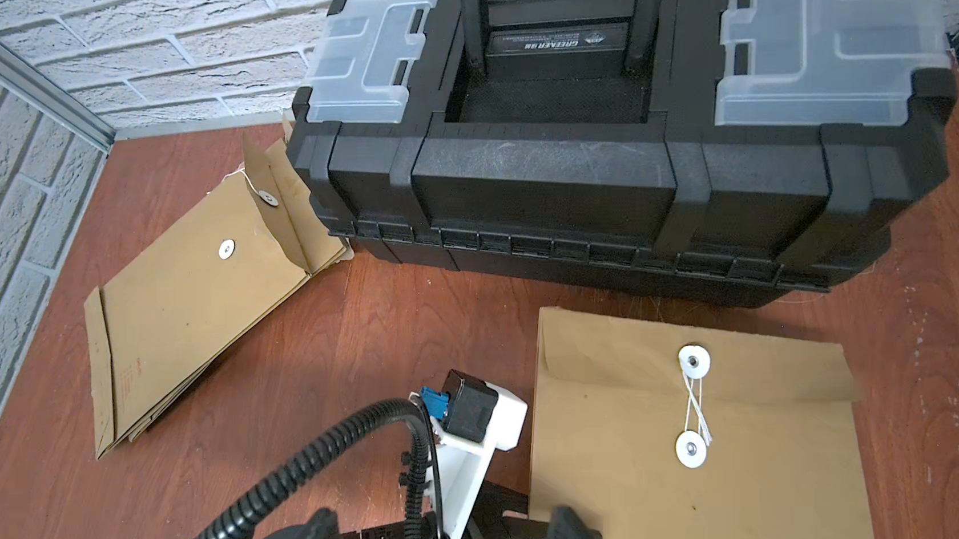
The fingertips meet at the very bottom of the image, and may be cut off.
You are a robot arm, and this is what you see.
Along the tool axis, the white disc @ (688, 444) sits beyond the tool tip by 169 mm.
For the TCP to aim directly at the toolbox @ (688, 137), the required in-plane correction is 131 mm to the right and 74 mm up.
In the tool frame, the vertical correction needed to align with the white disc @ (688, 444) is 135 mm down.
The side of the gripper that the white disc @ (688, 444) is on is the right.
